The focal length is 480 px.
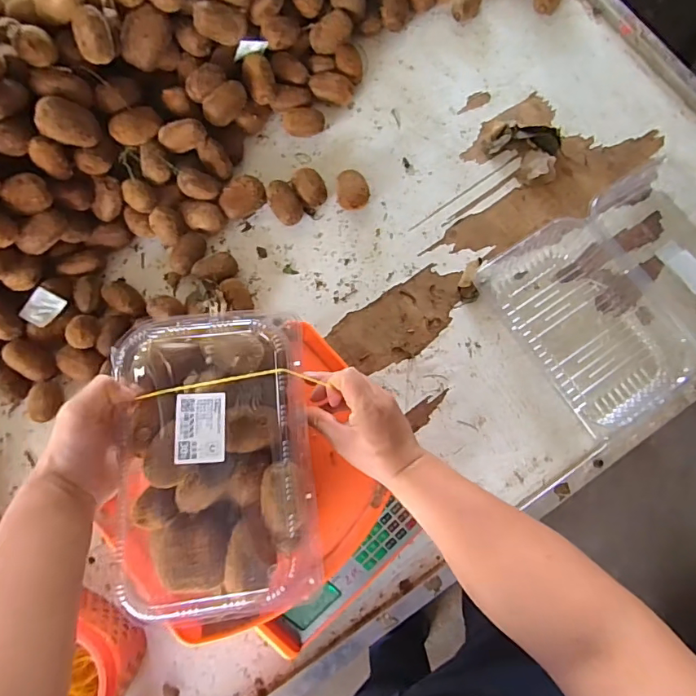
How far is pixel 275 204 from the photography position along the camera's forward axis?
0.691m

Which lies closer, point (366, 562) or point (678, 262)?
point (366, 562)

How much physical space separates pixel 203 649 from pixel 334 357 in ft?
1.294

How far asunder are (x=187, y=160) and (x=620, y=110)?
671 mm

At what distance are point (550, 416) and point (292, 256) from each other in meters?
0.424

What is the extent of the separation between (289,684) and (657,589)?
1269mm

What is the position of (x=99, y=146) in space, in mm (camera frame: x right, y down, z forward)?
(-324, -269, 668)

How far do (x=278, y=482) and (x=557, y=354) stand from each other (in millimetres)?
420

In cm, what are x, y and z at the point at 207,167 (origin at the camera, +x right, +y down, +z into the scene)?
(-19.7, -26.0, 70.8)

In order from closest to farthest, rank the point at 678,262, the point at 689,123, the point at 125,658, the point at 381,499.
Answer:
the point at 381,499
the point at 125,658
the point at 678,262
the point at 689,123

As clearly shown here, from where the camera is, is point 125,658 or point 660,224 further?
point 660,224

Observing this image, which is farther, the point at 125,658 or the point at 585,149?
the point at 585,149

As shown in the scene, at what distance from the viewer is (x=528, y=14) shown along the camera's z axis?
779 millimetres

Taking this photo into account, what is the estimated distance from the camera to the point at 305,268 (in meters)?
0.699

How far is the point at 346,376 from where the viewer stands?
1.470 ft

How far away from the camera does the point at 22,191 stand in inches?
24.45

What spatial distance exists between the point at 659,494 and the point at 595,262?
1040mm

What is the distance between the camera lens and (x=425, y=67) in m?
0.769

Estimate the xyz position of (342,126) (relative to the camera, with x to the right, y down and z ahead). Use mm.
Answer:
(-4, -347, 751)

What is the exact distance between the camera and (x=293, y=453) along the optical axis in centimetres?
46.0

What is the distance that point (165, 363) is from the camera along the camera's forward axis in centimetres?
45.7

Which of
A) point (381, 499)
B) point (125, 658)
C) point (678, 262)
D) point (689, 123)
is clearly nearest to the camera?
point (381, 499)

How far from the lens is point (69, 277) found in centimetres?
69.0
